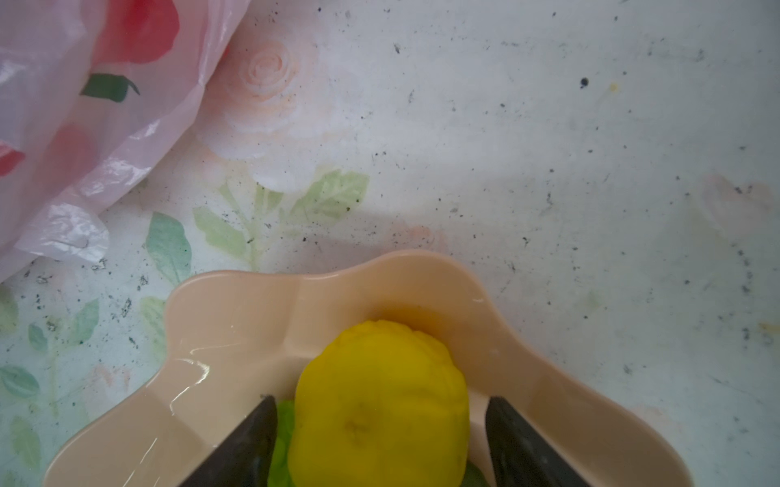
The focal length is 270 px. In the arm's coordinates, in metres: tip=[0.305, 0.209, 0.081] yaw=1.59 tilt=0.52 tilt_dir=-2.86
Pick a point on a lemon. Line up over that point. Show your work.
Lemon: pixel (380, 432)
Spot straight below the gripper: (379, 414)
Gap right in the image ~ 0.001 m
Gap up in the image ~ 0.000 m
Image right, in the arm's axes = (cos(yaw), sin(yaw)) = (cos(1.59), sin(1.59)) = (-0.019, 1.000)
Image up, in the arm's axes = (-sin(yaw), cos(yaw)) = (-1.000, -0.019)
Move = gap right * image right + gap up * image up = 0.001 * (-0.019, 1.000) + 0.000 * (-1.000, -0.019) = (0.000, 0.001) m
Goal = tip + move = (0.305, 0.209) + (0.000, 0.001) = (0.305, 0.210) m
Distance to move = sqrt(0.000**2 + 0.001**2) = 0.001 m
Lined up already (within 0.02 m)? 0.001 < 0.02, so yes
